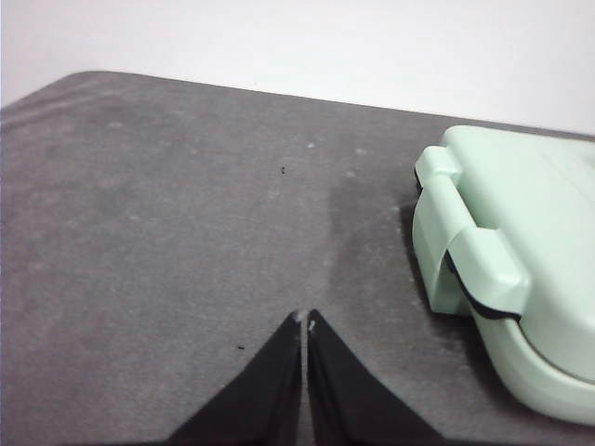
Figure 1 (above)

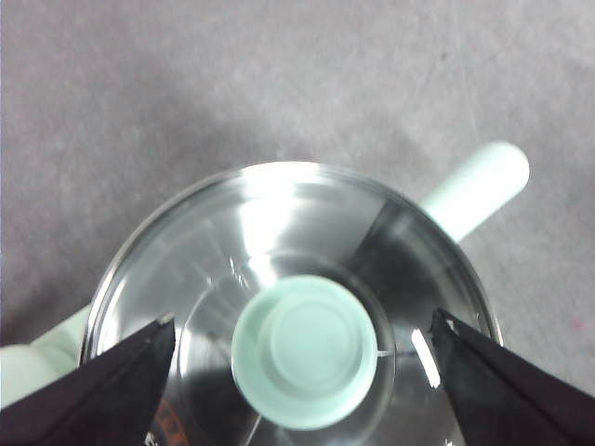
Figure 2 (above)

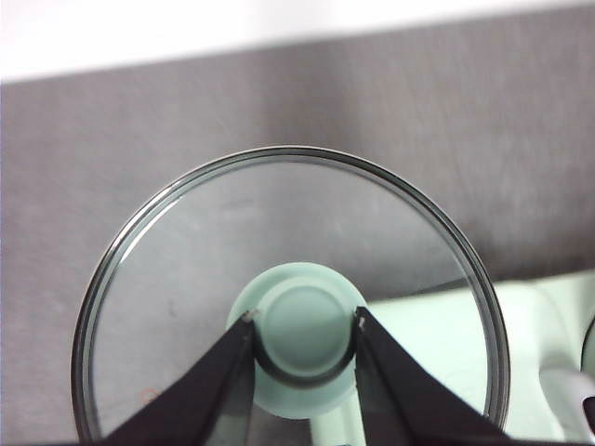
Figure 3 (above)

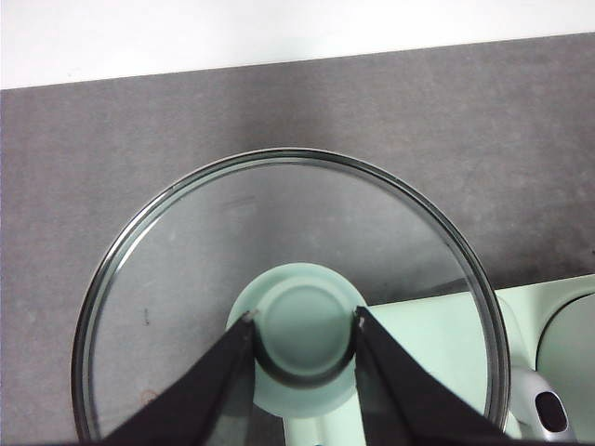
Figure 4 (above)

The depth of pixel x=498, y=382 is 16 cm.
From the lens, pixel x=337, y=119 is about 49 cm away.
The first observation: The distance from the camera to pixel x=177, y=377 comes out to 23 cm.
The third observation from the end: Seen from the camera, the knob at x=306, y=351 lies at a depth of 12 cm.
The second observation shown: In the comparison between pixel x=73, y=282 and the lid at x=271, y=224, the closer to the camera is the lid at x=271, y=224.
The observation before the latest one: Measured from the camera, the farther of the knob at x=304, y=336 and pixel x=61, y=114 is pixel x=61, y=114.
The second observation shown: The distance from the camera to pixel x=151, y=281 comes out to 18 cm.
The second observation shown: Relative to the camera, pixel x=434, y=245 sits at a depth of 19 cm.
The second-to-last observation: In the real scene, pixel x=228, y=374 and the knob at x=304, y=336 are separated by 3 cm, point to point.
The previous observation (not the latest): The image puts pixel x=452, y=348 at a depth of 29 cm.
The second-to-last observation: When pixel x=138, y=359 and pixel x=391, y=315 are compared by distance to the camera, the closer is pixel x=138, y=359.
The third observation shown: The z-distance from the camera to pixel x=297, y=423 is 36 cm.
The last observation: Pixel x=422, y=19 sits 50 cm from the camera.
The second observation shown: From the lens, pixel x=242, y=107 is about 36 cm away.
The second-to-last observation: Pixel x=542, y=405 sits 28 cm from the camera.
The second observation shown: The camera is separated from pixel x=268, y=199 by 19 cm.
